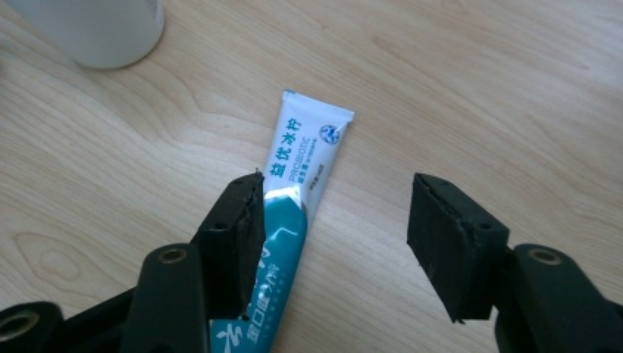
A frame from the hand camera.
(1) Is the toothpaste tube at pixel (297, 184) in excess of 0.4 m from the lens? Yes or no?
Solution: no
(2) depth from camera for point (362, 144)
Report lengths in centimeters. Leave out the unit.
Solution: 20.3
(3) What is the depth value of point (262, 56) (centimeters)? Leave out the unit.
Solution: 21.7
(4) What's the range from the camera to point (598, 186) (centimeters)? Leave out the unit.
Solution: 20.1
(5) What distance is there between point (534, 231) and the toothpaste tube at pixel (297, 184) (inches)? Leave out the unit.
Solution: 5.7
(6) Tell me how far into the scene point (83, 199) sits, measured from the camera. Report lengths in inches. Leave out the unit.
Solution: 7.4
